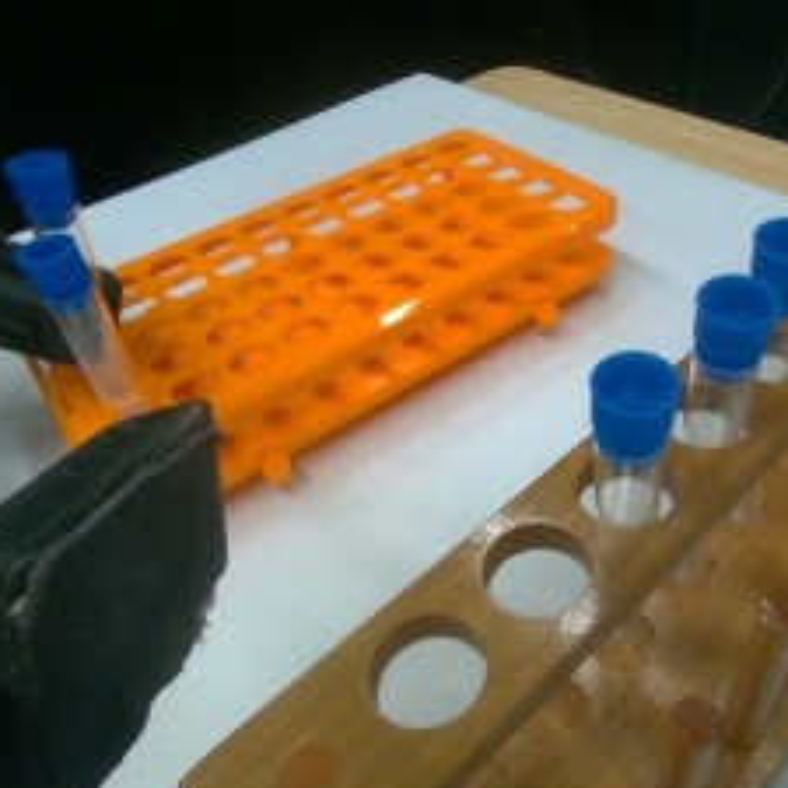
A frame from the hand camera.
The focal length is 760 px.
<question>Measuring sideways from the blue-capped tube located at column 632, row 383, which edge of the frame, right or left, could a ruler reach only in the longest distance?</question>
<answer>Left</answer>
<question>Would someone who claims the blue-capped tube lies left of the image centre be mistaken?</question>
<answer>Yes</answer>
